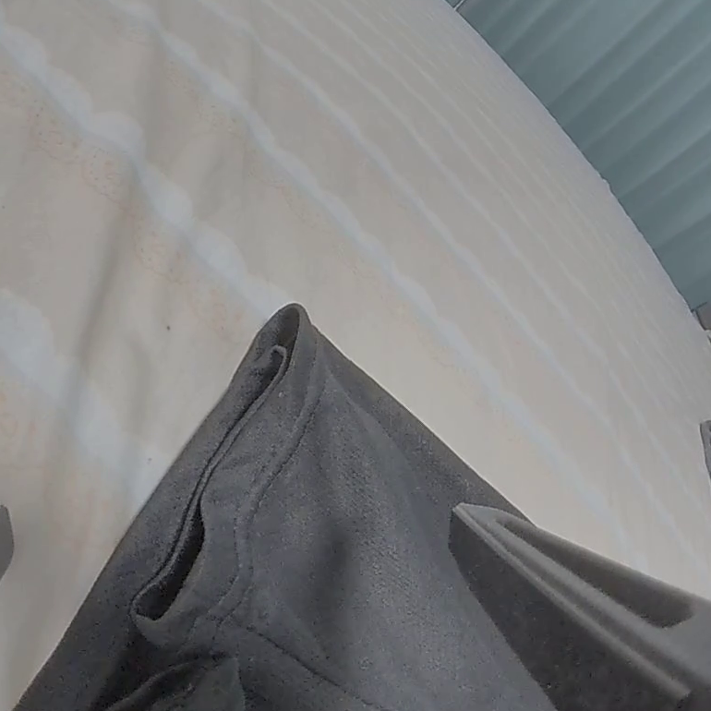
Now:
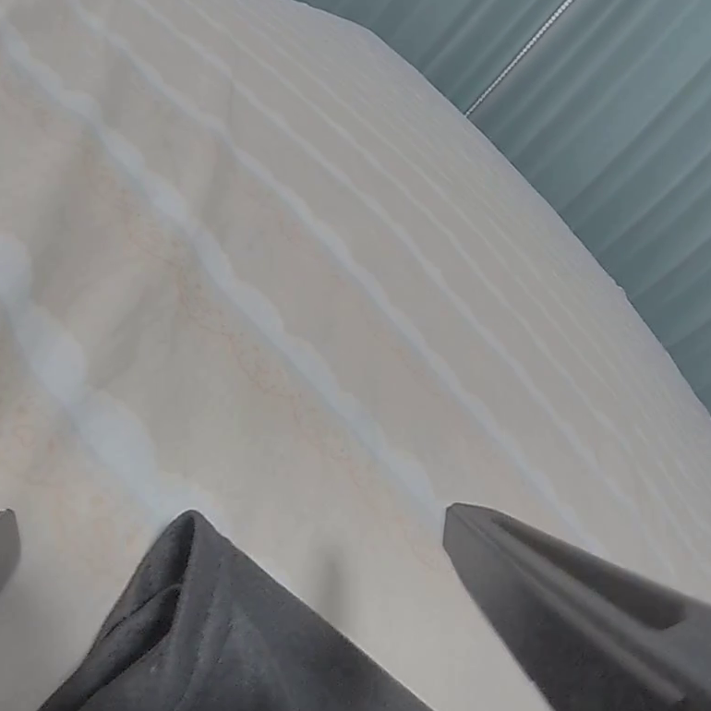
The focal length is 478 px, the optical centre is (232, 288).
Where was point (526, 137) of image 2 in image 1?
[518, 29]
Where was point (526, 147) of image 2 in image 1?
[518, 39]
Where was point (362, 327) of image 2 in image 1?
[376, 187]
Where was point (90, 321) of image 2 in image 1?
[188, 174]
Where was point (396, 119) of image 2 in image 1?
[392, 15]
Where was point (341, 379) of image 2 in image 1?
[364, 223]
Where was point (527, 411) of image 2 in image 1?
[512, 265]
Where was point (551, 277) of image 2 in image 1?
[537, 163]
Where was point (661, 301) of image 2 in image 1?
[648, 197]
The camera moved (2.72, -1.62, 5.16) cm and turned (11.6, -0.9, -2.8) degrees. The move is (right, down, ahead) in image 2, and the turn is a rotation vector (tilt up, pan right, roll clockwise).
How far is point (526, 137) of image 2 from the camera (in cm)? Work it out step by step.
Same point in image 1: (518, 29)
Lens distortion: too large to triangulate
Depth ≈ 122.5 cm
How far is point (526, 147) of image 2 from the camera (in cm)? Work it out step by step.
Same point in image 1: (518, 39)
Lens distortion: too large to triangulate
Depth ≈ 123.5 cm
